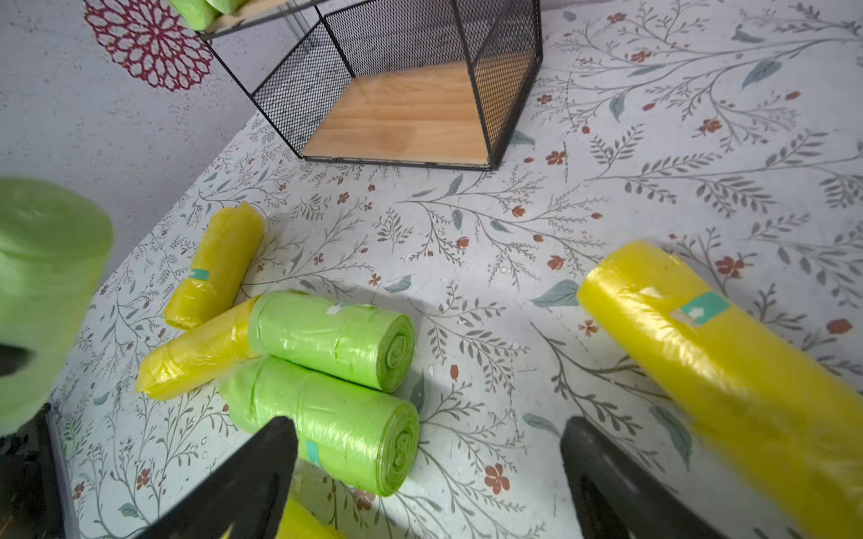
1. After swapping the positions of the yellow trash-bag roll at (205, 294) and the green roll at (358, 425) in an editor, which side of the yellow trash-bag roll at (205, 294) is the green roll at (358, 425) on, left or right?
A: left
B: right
A
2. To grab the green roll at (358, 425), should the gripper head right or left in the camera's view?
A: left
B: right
A
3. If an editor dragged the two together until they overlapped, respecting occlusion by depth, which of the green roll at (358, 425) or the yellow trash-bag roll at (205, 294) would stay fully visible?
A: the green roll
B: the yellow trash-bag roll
A
